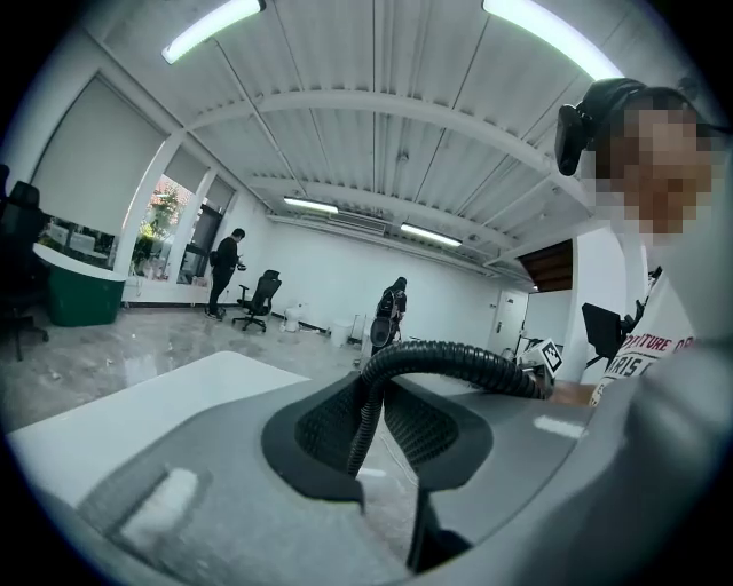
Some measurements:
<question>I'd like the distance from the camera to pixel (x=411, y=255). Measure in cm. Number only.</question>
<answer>421.6</answer>
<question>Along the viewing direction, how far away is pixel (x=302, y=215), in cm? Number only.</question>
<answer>407.1</answer>
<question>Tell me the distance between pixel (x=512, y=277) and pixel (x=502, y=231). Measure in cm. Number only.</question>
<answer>230.9</answer>
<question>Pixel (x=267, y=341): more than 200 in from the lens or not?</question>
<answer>no</answer>
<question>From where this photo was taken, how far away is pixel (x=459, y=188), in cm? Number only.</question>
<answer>203.0</answer>
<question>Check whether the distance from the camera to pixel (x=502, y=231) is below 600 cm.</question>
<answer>yes</answer>
